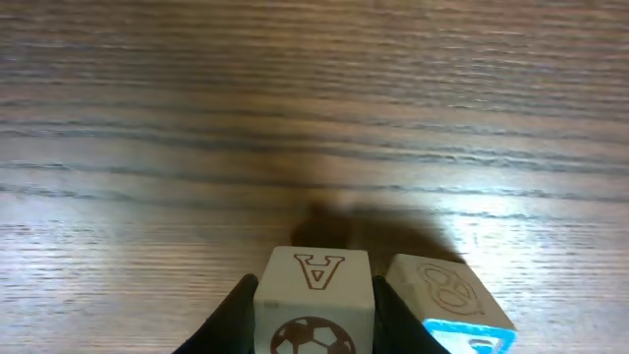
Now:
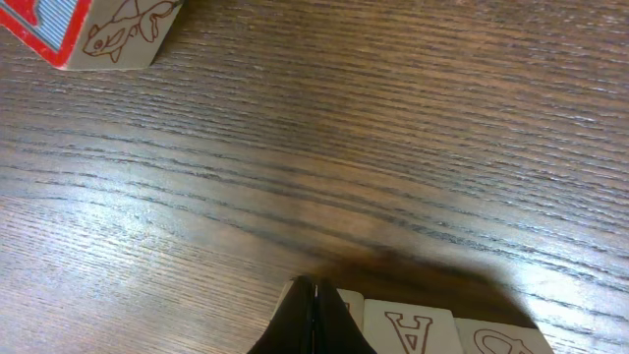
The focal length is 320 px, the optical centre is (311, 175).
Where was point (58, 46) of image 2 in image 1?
out of view
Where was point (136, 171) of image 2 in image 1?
out of view
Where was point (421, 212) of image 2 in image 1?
[170, 123]
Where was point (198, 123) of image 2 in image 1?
out of view
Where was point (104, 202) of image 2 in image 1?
out of view
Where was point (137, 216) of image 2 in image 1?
out of view
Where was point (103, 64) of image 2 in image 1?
out of view
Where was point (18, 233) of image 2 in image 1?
out of view
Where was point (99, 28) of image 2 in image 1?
out of view
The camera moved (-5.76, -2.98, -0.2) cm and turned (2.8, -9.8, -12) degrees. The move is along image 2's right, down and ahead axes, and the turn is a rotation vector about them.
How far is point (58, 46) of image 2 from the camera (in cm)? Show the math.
In image 1: out of view, so can't triangulate
Depth by eye ~ 7.5 cm
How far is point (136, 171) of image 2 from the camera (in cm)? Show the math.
In image 1: out of view, so can't triangulate
Depth by eye ~ 12.0 cm
